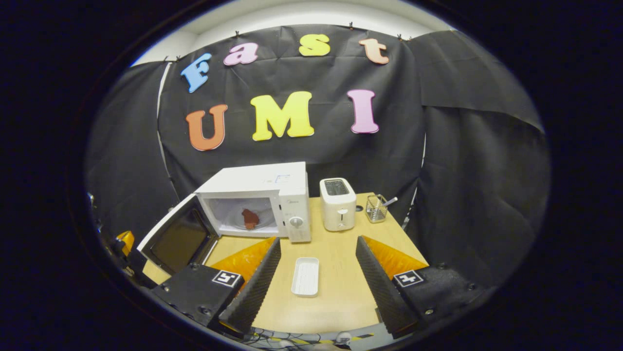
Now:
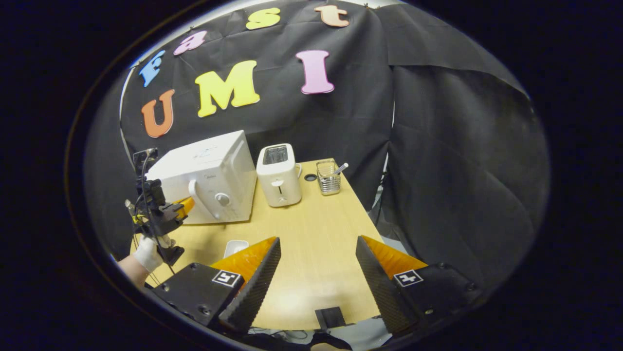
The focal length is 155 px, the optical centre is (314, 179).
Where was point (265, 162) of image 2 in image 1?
[328, 193]
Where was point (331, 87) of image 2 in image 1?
[376, 127]
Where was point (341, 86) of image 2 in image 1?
[383, 126]
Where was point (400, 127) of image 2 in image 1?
[428, 165]
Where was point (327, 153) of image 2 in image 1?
[367, 187]
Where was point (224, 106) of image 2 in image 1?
[279, 134]
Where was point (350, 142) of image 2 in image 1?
[386, 178]
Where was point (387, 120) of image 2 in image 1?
[418, 158]
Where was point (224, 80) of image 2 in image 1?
[280, 107]
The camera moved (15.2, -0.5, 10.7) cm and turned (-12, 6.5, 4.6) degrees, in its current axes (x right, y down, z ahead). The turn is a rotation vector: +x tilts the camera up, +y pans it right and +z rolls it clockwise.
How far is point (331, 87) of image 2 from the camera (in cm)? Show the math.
Match in image 1: (376, 127)
Lens distortion: too large to triangulate
Depth by eye: about 65.0 cm
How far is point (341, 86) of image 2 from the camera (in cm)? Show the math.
Match in image 1: (383, 126)
Lens distortion: too large to triangulate
Depth by eye: about 66.2 cm
